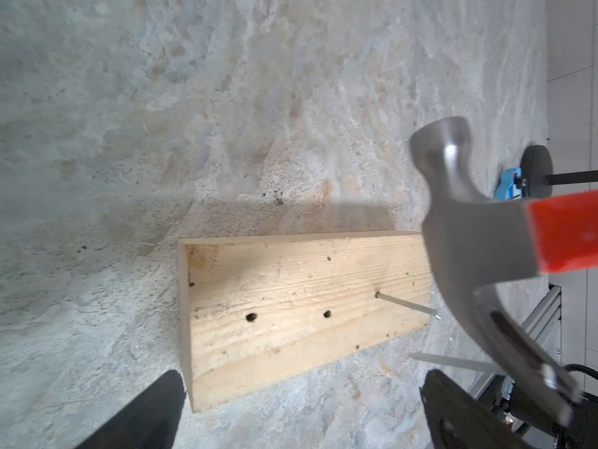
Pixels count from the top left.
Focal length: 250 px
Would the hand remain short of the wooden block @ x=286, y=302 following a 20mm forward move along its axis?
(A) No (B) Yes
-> (B)
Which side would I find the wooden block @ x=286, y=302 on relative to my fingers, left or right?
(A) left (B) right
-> (A)
